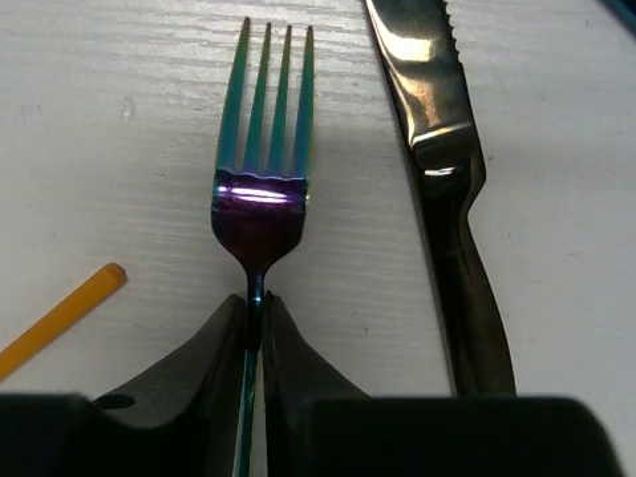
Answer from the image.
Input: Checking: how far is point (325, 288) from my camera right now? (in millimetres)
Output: 148 millimetres
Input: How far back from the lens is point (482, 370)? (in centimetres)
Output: 14.9 centimetres
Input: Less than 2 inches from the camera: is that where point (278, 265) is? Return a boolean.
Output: false
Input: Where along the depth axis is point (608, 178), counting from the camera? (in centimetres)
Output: 14.6 centimetres
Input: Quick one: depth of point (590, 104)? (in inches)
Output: 5.6 inches
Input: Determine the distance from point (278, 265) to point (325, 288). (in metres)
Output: 0.015 metres
